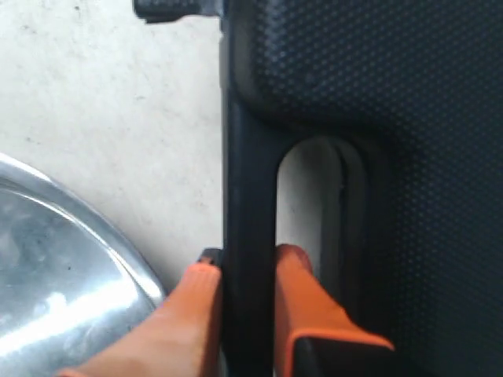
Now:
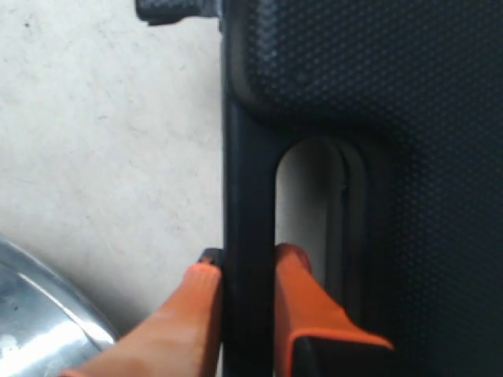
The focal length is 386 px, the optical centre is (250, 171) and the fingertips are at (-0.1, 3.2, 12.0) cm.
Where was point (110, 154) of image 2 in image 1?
[144, 132]
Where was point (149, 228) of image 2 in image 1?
[175, 202]
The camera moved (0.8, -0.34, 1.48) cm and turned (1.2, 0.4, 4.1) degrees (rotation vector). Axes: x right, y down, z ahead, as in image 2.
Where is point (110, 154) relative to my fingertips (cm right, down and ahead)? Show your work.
In image 1: (144, 132)
Lens distortion: small
With the camera's turn undone = (144, 132) rotated by (-1.2, -0.4, -4.1) degrees = (139, 148)
Disparity in x = 139 - 110 = 29 px
Pixels from centre = 139 - 250 = -111 px
Depth = (focal length * move right - pixels from centre * move ahead) / disparity = (386 * 0.8 - (-111) * 1.48) / 29 = (308.8 - (-164.28)) / 29 = 473.08 / 29 = 16.3 cm
Right of the camera = (x - centre x) * depth / focal length = (110 - 250) * 16.3 / 386 = -5.9 cm
Down from the camera = (y - centre y) * depth / focal length = (154 - 171) * 16.3 / 386 = -0.7 cm
From the fingertips = (right, down, depth) - fingertips = (-5.9, -0.7, 16.3) - (-0.1, 3.2, 12.0) = (-5.8, -3.9, 4.3) cm
Would the fingertips close on that exact spot? no
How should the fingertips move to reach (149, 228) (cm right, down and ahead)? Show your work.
In image 1: (175, 202)
Lens distortion: small
With the camera's turn undone = (175, 202) rotated by (-1.2, -0.4, -4.1) degrees = (175, 216)
Disparity in x = 175 - 149 = 26 px
Pixels from centre = 175 - 250 = -75 px
Depth = (focal length * move right - pixels from centre * move ahead) / disparity = (386 * 0.8 - (-75) * 1.48) / 26 = (308.8 - (-111)) / 26 = 419.8 / 26 = 16.1 cm
Right of the camera = (x - centre x) * depth / focal length = (149 - 250) * 16.1 / 386 = -4.2 cm
Down from the camera = (y - centre y) * depth / focal length = (228 - 171) * 16.1 / 386 = 2.4 cm
From the fingertips = (right, down, depth) - fingertips = (-4.2, 2.4, 16.1) - (-0.1, 3.2, 12.0) = (-4.1, -0.8, 4.1) cm
Would the fingertips close on that exact spot? no
